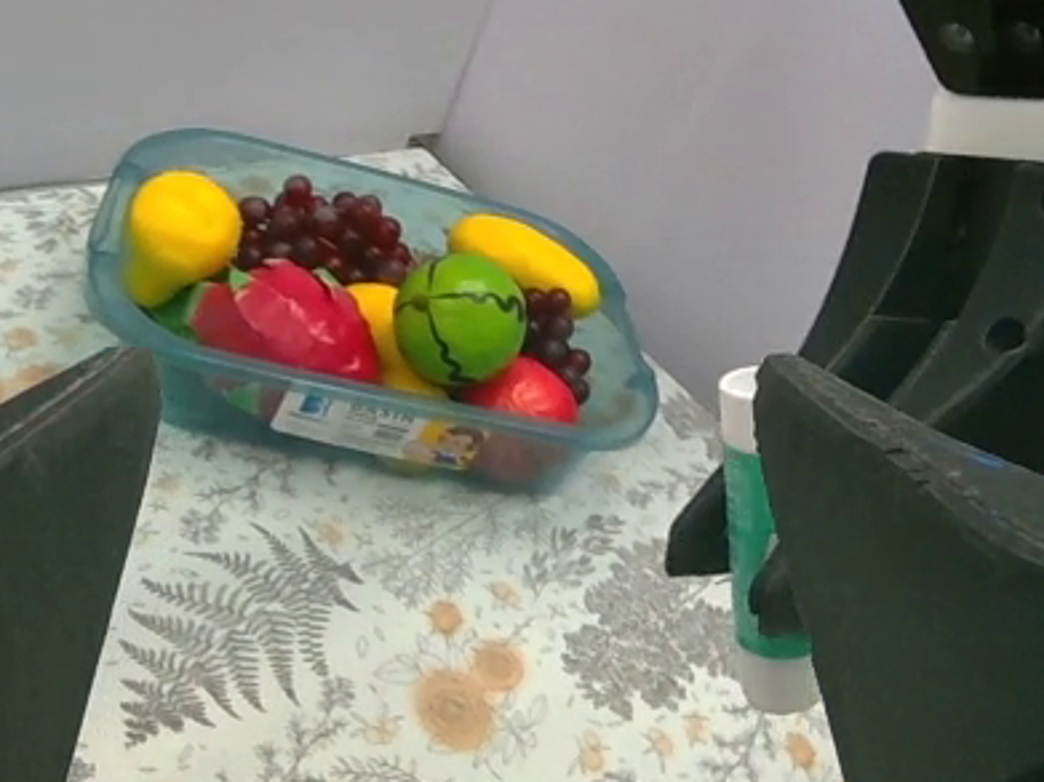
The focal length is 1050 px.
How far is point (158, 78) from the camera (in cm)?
80.0
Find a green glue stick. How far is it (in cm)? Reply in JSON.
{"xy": [770, 665], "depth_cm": 22.1}
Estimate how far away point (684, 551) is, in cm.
22.8
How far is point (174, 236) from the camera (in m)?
0.636
